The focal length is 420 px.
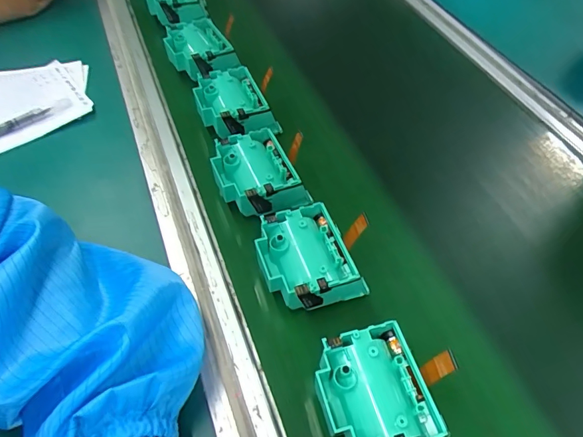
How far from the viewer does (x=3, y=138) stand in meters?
0.438

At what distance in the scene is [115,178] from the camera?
410 mm

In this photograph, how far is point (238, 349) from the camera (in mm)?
309

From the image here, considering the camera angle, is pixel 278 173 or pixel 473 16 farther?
pixel 473 16

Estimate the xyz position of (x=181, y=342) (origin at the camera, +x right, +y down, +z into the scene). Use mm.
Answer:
(-71, 80, 274)

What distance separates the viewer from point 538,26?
136.0 centimetres

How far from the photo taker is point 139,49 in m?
0.581

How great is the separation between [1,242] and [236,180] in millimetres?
187

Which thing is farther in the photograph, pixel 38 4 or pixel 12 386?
pixel 38 4

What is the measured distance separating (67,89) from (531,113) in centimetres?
55.7

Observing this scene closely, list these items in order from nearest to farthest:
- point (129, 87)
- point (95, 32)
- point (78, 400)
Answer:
point (78, 400) → point (129, 87) → point (95, 32)

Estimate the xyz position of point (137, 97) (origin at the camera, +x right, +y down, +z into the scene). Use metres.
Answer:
(-0.179, -0.140, 0.494)

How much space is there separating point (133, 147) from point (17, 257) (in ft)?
0.705

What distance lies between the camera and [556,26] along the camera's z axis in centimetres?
136.8

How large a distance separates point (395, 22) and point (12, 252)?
2.796 feet

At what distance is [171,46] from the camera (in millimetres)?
538

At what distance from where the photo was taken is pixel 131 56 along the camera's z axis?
0.564m

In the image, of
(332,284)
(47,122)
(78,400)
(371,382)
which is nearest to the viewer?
(78,400)

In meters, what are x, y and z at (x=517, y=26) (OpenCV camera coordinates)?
(0.722, -0.612, 1.357)

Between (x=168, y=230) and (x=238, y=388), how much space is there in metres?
0.154

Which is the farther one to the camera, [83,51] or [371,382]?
[83,51]

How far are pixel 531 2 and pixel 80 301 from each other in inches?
58.84

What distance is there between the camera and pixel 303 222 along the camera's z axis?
339 mm
